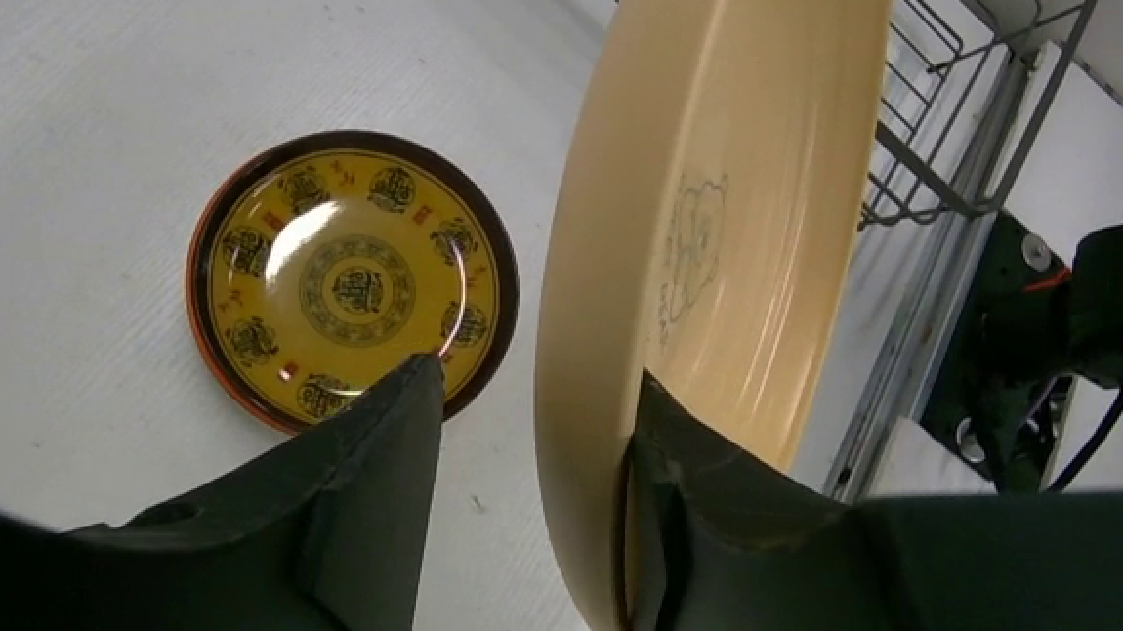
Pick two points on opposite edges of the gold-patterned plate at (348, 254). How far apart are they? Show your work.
True size ≈ 15.2 cm
Opposite edges: (186, 294), (514, 262)
Size in pixels = √((514 - 186)² + (294 - 262)²) = 330 px
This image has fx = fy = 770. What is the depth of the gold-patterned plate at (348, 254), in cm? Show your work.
Distance = focal length × true size / size in pixels = 770 × 15.2 / 330 = 35.5 cm
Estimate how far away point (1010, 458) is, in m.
0.518
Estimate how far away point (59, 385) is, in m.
0.336
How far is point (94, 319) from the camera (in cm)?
34.8
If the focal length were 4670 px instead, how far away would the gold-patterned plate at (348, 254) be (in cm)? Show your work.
Distance = focal length × true size / size in pixels = 4670 × 15.2 / 330 = 215.1 cm
